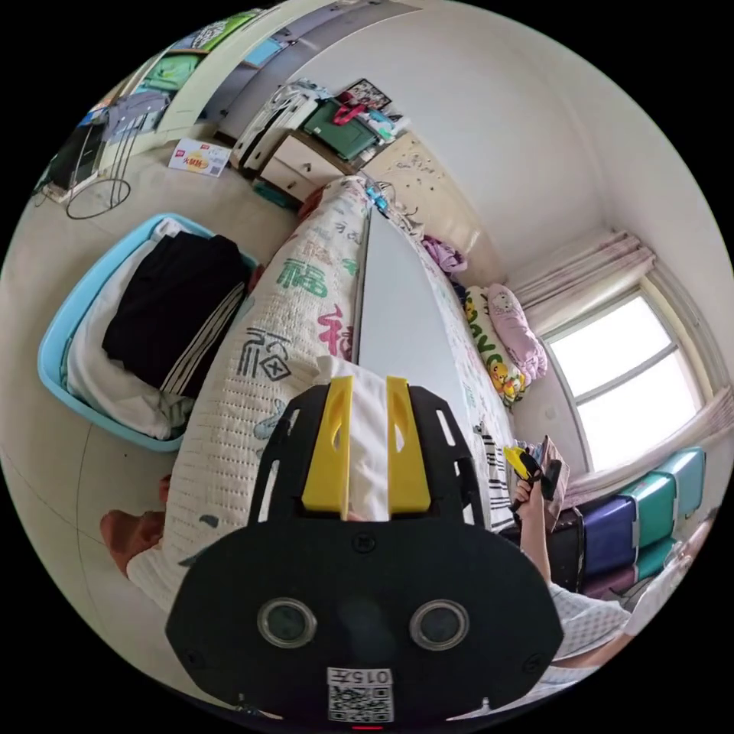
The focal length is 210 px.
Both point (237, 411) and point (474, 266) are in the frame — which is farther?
point (474, 266)

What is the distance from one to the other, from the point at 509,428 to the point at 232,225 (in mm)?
3046

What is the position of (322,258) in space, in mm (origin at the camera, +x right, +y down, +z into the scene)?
(-150, -356, 598)

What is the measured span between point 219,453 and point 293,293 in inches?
13.85

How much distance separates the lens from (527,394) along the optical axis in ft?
7.503

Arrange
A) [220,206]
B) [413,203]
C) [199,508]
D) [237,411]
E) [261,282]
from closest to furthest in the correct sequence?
1. [199,508]
2. [237,411]
3. [261,282]
4. [220,206]
5. [413,203]

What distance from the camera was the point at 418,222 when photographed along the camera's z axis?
2000 mm

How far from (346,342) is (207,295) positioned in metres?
0.483

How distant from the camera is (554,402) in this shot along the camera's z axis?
1.993 metres

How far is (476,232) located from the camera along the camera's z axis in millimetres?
2465

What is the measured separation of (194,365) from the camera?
475 mm

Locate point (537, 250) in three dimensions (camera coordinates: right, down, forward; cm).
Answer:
(273.4, -200.7, 250.9)

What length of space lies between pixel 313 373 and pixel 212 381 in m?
0.173

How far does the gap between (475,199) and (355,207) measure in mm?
2192

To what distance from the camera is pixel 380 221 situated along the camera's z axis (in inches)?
52.12

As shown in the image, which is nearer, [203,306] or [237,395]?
[237,395]

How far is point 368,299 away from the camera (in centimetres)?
62.5

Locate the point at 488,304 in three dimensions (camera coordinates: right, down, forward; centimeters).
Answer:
(142.7, -82.6, 228.1)

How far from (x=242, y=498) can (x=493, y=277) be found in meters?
4.003

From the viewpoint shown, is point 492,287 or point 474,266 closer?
point 492,287

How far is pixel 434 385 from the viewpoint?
717 mm

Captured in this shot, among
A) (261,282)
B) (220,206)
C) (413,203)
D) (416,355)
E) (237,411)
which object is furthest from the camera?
(413,203)

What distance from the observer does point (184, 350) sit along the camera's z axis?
45.2 centimetres
